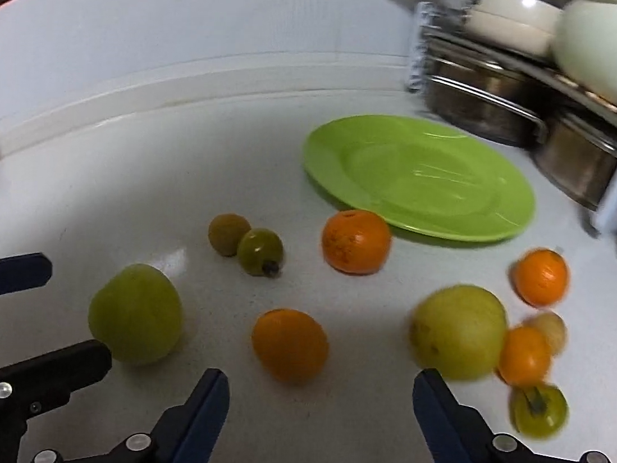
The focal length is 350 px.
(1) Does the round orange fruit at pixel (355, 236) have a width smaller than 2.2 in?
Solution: yes
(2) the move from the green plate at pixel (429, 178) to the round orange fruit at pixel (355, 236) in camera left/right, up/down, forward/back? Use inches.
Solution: left: 3.2 in, down: 2.8 in, back: 4.3 in
